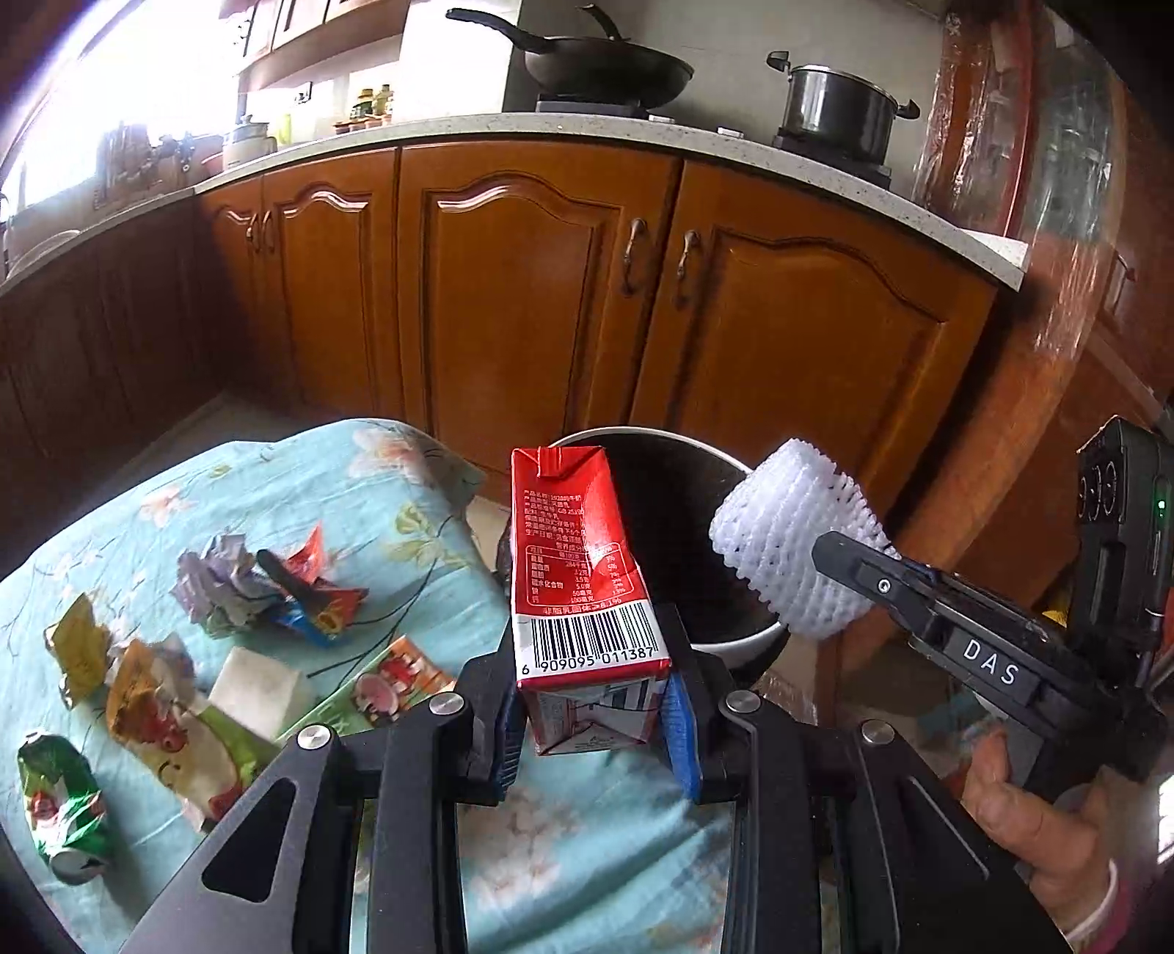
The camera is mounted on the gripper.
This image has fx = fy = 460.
**Question:** How wide is the red milk carton from the gripper's point of view?
[A] 32 millimeters
[B] 17 millimeters
**Answer:** A

**Question:** distance from camera to the white block?
[A] 157 millimeters
[B] 342 millimeters
**Answer:** A

**Question:** Need depth of the red milk carton from the camera.
[A] 65 millimeters
[B] 96 millimeters
**Answer:** B

